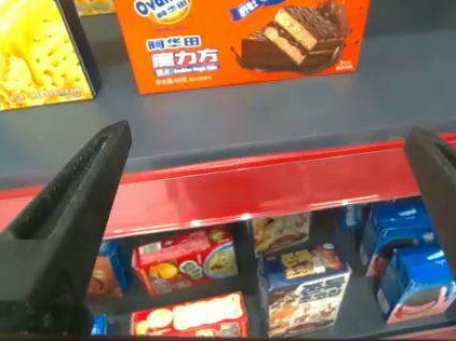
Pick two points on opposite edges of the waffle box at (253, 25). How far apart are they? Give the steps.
Physical span ≈ 17.0 cm
Endpoints: (120, 25), (364, 25)
Span in the image = 364 − 120 = 244 px
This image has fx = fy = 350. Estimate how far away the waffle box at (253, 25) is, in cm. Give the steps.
Depth = focal length × physical span / span in the image = 350 × 17.0 / 244 = 24.4 cm
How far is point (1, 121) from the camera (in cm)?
25.3
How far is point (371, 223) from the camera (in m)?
0.536
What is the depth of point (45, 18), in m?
0.220
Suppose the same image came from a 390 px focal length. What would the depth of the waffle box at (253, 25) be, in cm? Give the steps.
Depth = focal length × physical span / span in the image = 390 × 17.0 / 244 = 27.2 cm
